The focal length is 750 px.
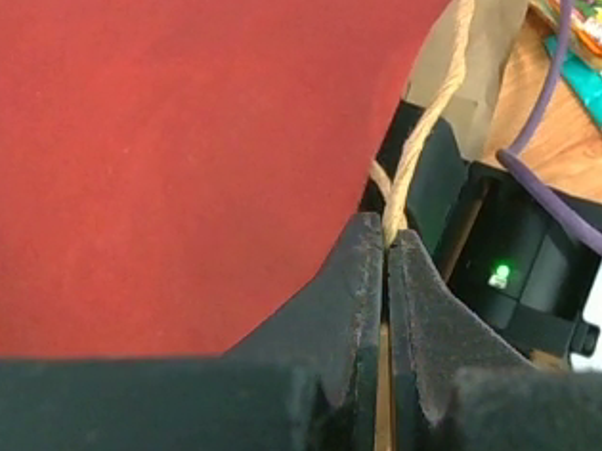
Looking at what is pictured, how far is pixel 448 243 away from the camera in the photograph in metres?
0.318

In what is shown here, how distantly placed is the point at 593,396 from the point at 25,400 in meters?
0.026

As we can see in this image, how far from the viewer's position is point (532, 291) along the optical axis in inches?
11.44

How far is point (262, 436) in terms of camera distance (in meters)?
0.036

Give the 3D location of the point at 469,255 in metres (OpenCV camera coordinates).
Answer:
(0.070, 0.012, 0.310)

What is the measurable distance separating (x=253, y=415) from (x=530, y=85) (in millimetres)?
470

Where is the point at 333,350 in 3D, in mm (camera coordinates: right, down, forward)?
(4, 14, 84)

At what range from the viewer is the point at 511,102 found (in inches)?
18.32

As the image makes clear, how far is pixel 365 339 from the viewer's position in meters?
0.088

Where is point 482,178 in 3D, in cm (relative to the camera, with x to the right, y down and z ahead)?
(8.0, -2.1, 32.3)

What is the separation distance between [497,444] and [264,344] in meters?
0.056

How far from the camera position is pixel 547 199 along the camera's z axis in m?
0.296

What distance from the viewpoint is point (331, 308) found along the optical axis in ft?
0.323

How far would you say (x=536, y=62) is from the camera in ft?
1.550

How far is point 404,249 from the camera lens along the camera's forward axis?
123 millimetres
